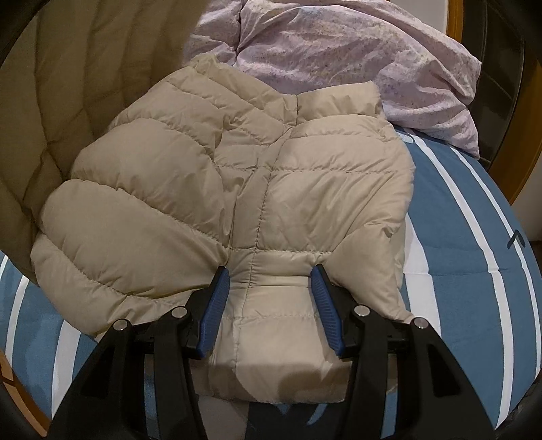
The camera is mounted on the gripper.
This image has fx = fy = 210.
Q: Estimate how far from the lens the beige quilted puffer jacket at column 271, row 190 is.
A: around 13.9 cm
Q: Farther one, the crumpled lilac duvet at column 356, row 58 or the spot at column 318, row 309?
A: the crumpled lilac duvet at column 356, row 58
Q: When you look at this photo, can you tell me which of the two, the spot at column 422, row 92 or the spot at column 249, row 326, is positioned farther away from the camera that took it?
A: the spot at column 422, row 92
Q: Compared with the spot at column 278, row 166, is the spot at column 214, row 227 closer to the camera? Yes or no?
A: yes
